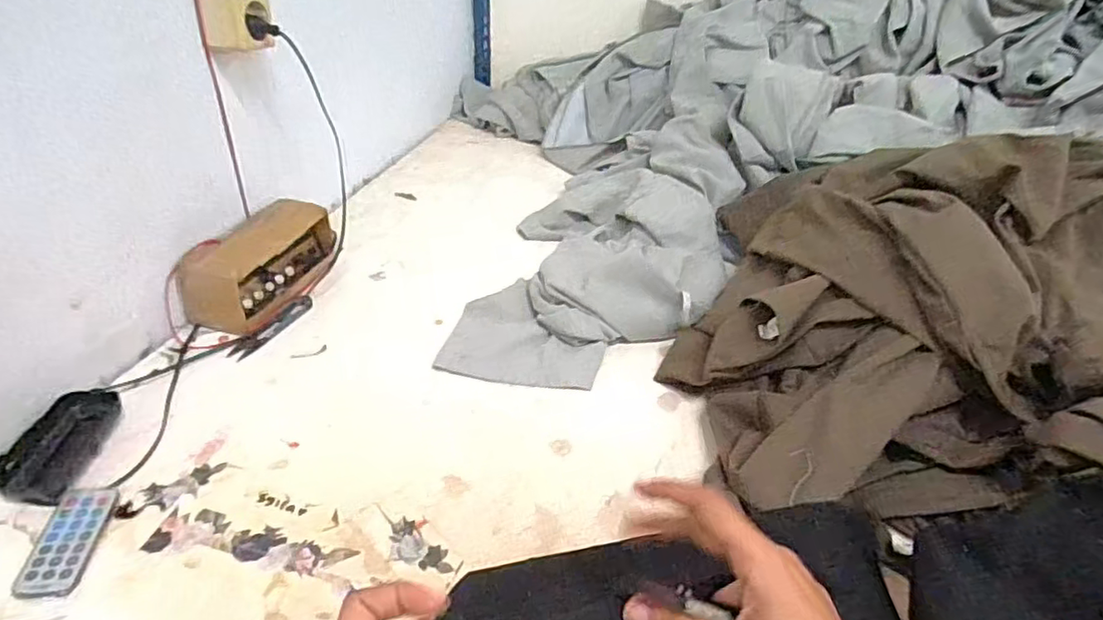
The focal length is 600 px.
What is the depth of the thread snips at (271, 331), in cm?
67.6
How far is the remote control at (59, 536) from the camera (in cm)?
45.6
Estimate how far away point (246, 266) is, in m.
0.675
